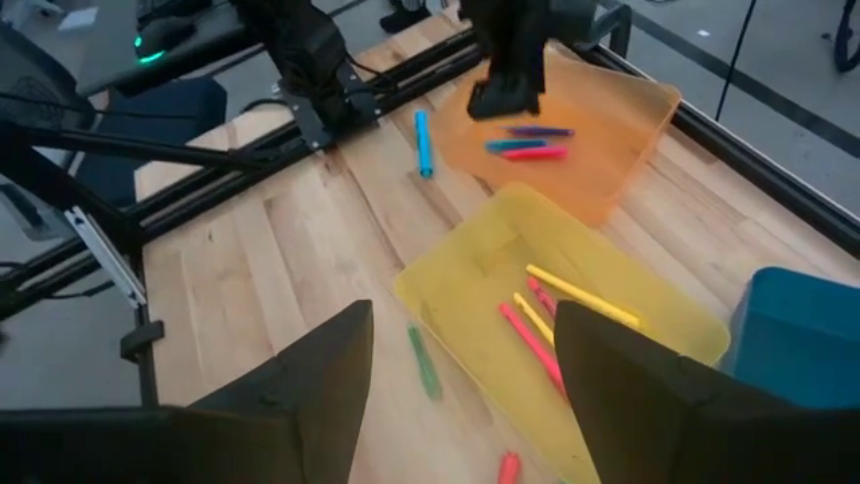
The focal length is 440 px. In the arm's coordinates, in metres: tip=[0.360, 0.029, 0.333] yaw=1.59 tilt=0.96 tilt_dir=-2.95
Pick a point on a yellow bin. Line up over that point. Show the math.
Yellow bin: pixel (452, 287)
Where the gripper would land: (533, 470)
Error right in the picture ~ -0.067 m
Error up in the picture ~ 0.192 m
Picture right, in the arm's axes = (cos(yaw), sin(yaw)) = (cos(1.59), sin(1.59)) = (-0.019, 1.000)
Picture up, in the arm's axes = (-sin(yaw), cos(yaw)) = (-1.000, -0.019)
Move = error right * picture right + error up * picture up = -0.067 * (-0.019, 1.000) + 0.192 * (-1.000, -0.019) = (-0.191, -0.071) m
New position = tip + move = (0.360, 0.029) + (-0.191, -0.071) = (0.169, -0.042) m
Distance to move = sqrt((-0.191)**2 + (-0.071)**2) = 0.204 m
Lined up before moving (within 0.02 m)? 0.204 >= 0.02, so no
